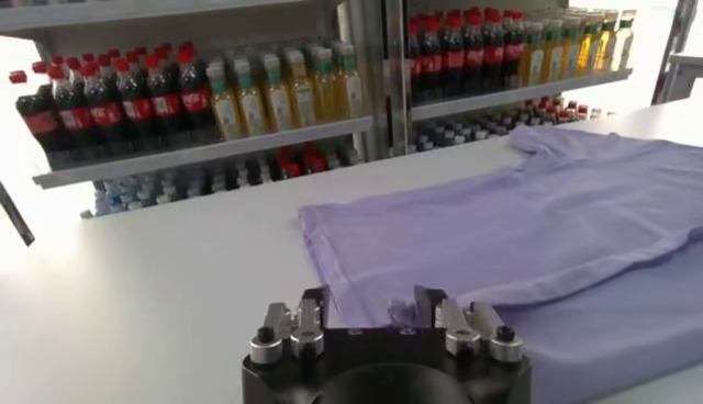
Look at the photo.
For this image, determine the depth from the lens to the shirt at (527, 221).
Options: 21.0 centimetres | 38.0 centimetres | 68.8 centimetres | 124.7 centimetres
38.0 centimetres

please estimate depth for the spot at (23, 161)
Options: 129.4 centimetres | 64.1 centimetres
129.4 centimetres

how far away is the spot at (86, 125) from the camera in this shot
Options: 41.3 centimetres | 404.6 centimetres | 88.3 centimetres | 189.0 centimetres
88.3 centimetres

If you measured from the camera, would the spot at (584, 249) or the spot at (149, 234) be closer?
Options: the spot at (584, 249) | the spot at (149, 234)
the spot at (584, 249)

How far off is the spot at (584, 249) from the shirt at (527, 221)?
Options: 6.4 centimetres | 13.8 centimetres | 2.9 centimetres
6.4 centimetres

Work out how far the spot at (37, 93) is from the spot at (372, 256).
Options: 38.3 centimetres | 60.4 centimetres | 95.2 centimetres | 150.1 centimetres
95.2 centimetres

